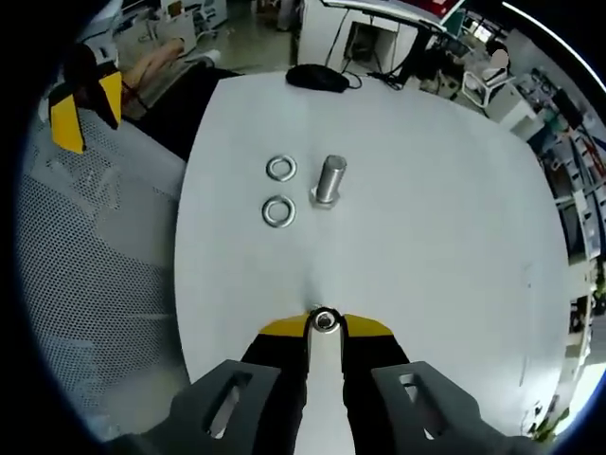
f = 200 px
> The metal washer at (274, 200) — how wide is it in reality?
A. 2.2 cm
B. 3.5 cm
B.
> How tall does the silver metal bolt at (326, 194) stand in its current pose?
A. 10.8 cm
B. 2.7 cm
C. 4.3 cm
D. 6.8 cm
D.
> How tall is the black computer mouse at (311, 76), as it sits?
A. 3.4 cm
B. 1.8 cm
A.
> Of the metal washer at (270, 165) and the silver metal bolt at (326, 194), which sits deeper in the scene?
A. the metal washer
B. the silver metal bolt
A.
